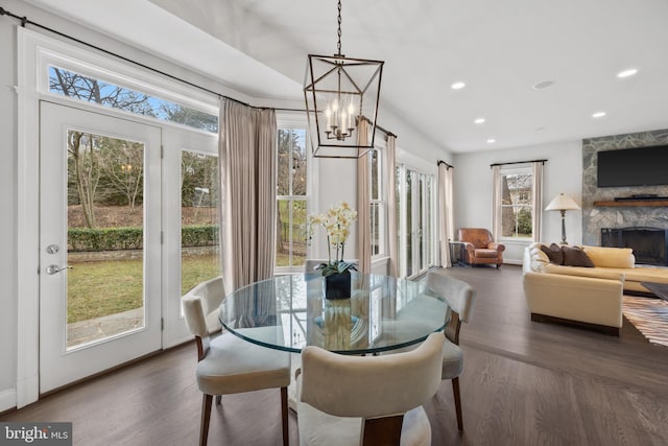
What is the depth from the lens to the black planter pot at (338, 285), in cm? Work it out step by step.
Edge pixels: (338, 272), (338, 300)
Actual size parallel to the image plane ≈ 18.2 cm
Size in pixels = 300 - 272 = 28 px
Focal length ≈ 280 px
Depth = focal length × actual size / size in pixels = 280 × 18.2 / 28 = 182.0 cm
